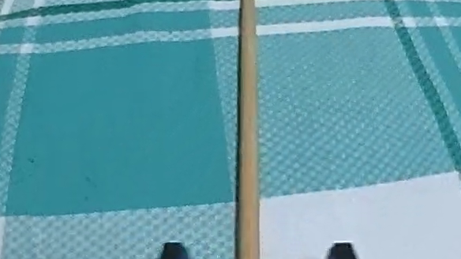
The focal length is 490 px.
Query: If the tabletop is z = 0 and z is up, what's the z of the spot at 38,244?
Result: 0.0cm.
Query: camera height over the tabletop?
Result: 13.2cm.
